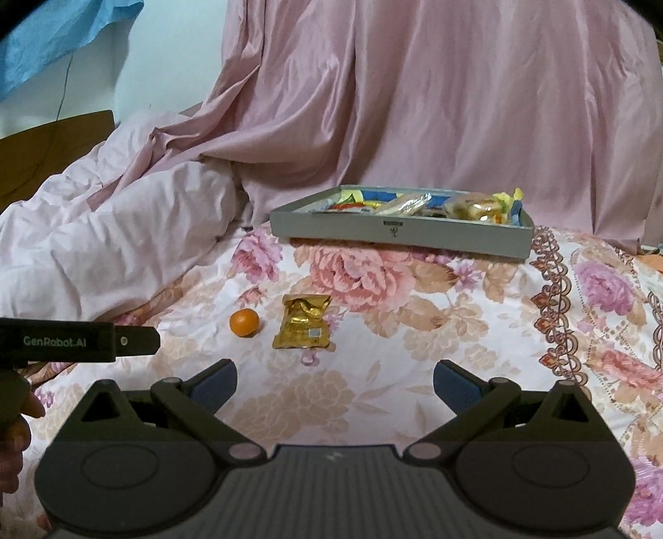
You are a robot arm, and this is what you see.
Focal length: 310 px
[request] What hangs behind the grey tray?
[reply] a pink curtain
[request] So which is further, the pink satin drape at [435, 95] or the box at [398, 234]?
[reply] pink satin drape
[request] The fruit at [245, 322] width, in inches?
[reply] 1.5
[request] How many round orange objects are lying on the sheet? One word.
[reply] One
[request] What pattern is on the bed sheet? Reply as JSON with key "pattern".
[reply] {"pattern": "floral"}
